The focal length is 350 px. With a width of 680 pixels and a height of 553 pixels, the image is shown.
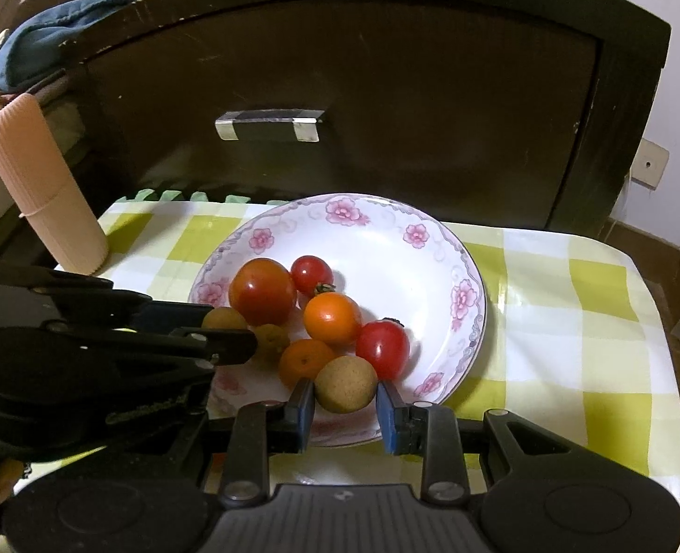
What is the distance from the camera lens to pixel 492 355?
20.2 centimetres

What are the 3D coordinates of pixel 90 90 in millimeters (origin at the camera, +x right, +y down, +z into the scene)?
(-278, -217, 274)

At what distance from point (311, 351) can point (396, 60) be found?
0.192 m

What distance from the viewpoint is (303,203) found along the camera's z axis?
26.3 cm

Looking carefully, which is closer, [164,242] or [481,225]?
[481,225]

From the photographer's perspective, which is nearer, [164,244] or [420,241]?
[420,241]

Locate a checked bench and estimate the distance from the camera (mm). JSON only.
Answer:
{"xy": [574, 319], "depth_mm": 202}

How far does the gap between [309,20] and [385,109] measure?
86mm

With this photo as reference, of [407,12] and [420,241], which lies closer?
[407,12]

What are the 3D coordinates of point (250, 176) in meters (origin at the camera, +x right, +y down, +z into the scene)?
(-0.084, -0.095, 0.312)

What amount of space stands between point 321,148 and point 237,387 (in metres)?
0.191

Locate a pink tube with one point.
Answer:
(42, 183)

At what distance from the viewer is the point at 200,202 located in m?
0.331

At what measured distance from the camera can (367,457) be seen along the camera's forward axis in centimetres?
17.0

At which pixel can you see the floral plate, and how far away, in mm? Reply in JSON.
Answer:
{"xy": [387, 244], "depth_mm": 255}

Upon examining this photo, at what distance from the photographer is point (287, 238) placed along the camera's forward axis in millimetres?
264

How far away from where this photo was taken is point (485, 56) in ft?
0.571

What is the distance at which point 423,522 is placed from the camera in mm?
45

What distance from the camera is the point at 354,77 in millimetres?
216

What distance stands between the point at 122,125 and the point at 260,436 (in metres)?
0.382

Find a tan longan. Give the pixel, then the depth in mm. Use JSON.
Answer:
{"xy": [346, 384], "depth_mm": 134}
